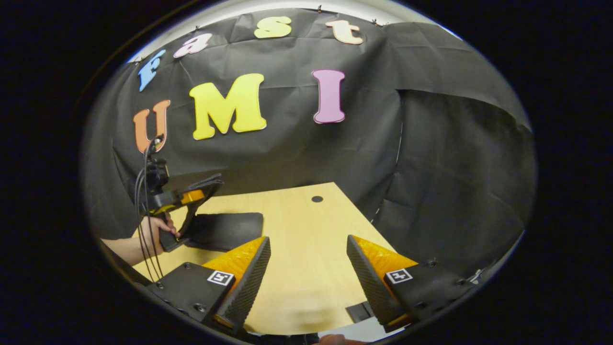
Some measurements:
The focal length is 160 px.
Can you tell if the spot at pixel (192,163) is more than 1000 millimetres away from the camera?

No

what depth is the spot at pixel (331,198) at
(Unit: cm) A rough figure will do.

70 centimetres

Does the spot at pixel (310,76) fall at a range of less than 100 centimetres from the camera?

Yes

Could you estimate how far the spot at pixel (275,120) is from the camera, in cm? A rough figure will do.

64 centimetres

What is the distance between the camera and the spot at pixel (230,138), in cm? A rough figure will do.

63 centimetres

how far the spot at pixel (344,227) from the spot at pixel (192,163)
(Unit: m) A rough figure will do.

0.78 metres

